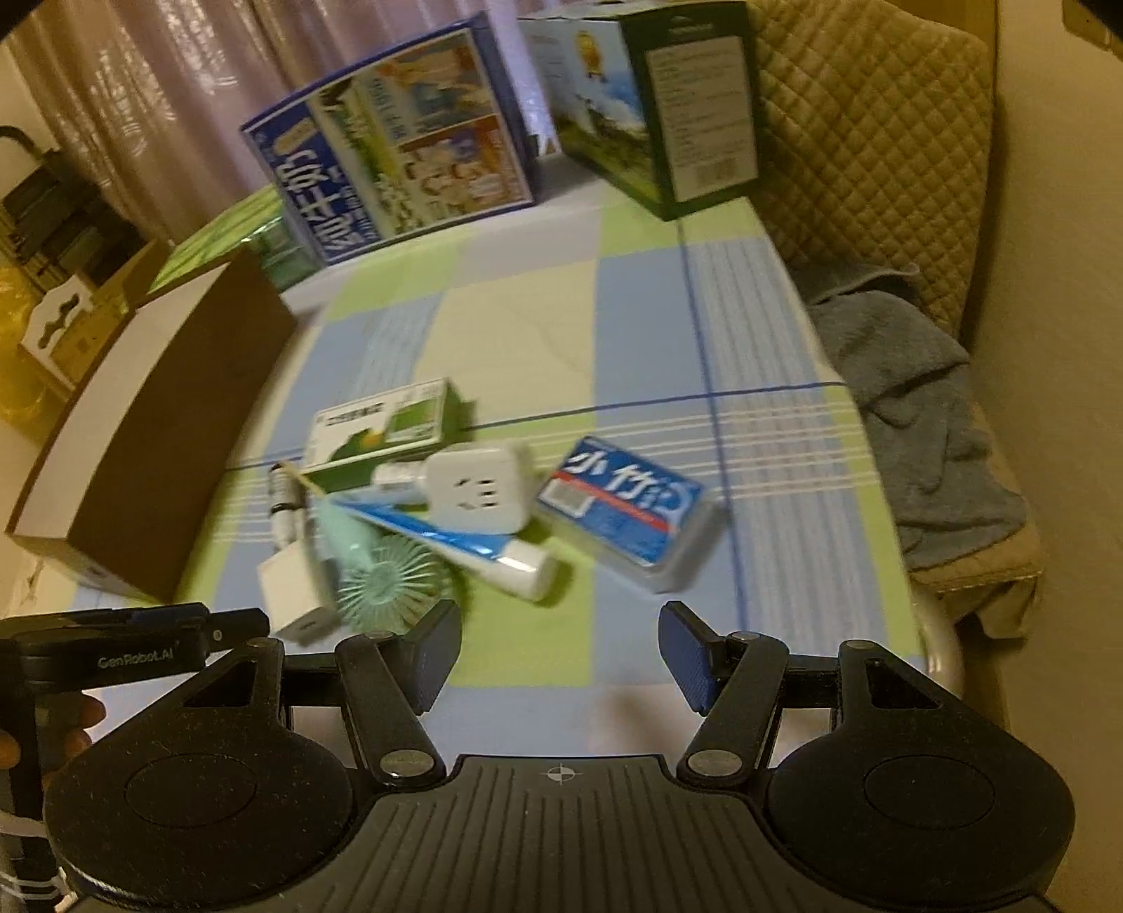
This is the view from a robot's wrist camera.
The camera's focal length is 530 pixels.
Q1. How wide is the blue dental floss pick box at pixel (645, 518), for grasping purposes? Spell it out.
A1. Fifty-six millimetres

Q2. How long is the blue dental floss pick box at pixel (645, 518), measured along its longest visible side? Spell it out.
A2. Ninety millimetres

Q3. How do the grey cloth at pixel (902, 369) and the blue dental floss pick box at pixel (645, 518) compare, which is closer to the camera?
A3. The blue dental floss pick box

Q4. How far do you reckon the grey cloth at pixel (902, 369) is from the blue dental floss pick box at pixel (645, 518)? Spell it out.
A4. Four hundred seventy-seven millimetres

